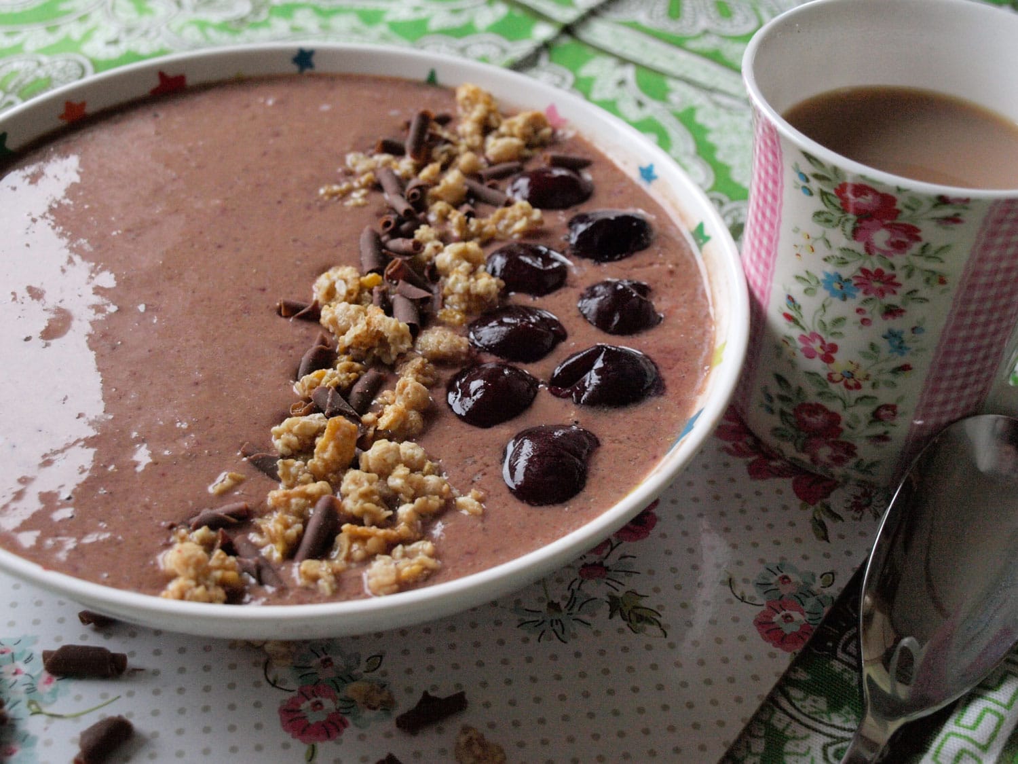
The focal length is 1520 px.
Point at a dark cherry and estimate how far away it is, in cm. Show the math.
Position in the image: (606, 377)
Opposite edges: (549, 380), (660, 375)
Size in the image = sqrt((660 - 549)**2 + (380 - 375)**2) = 111 px
True size ~ 2.2 cm
Distance from the camera = focal length * true size / size in the image = 1520 * 2.2 / 111 = 30.1 cm
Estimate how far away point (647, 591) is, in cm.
28.5
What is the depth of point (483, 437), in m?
0.285
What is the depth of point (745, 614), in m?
0.283
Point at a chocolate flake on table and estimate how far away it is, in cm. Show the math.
Position in the image: (85, 662)
Opposite edges: (43, 659), (126, 664)
Size in the image = sqrt((126 - 43)**2 + (664 - 659)**2) = 83 px
True size ~ 1.5 cm
Distance from the camera = focal length * true size / size in the image = 1520 * 1.5 / 83 = 27.5 cm
